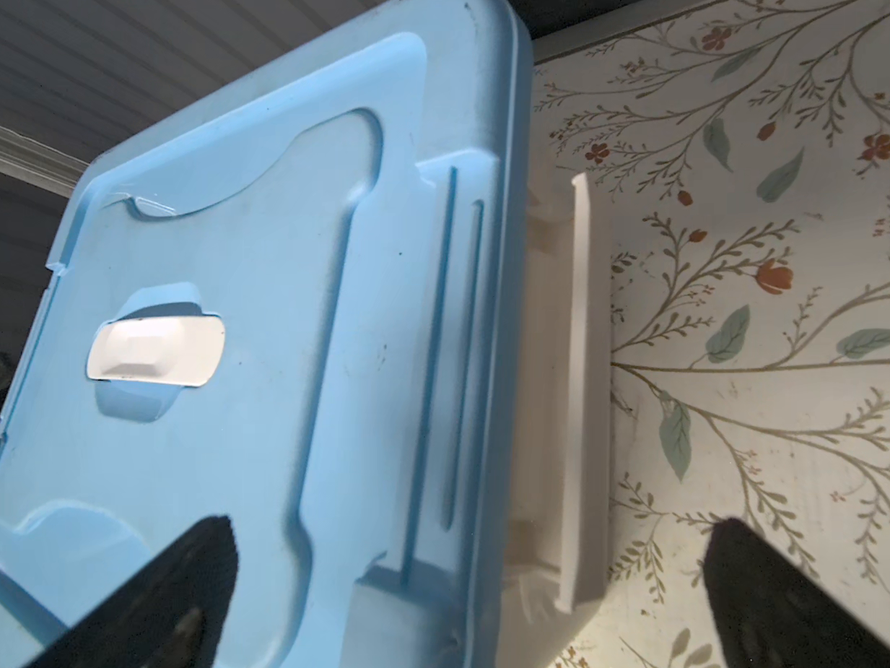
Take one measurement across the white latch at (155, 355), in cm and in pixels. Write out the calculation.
Actual size ≈ 2.6 cm
Edge pixels: (154, 382), (158, 317)
Size in the image = √((158 − 154)² + (382 − 317)²) = 65 px
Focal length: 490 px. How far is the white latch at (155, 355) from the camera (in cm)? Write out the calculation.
Depth = focal length × actual size / size in the image = 490 × 2.6 / 65 = 19.6 cm
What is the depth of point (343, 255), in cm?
14.9
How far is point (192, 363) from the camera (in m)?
0.177
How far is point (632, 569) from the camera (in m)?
0.238
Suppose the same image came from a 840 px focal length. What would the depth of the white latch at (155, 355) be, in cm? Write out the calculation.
Depth = focal length × actual size / size in the image = 840 × 2.6 / 65 = 33.6 cm
